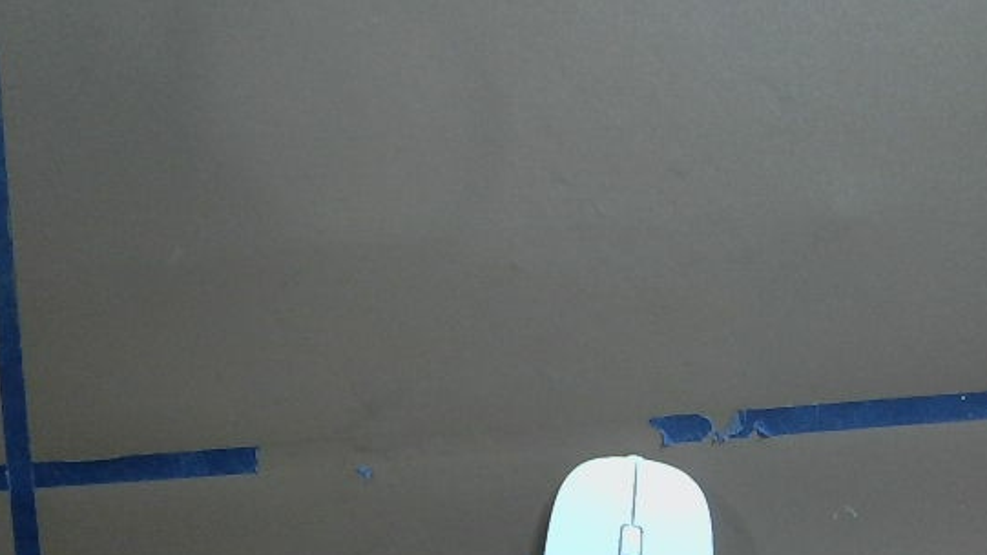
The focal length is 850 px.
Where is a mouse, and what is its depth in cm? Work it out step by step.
Pixel: (630, 530)
Opposite edges: (546, 546), (712, 546)
Size in pixels = 712 - 546 = 166 px
True size ~ 5.5 cm
Distance from the camera = focal length * true size / size in pixels = 850 * 5.5 / 166 = 28.2 cm
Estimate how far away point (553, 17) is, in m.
0.30
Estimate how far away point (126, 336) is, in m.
0.31
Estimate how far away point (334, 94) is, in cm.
30.9
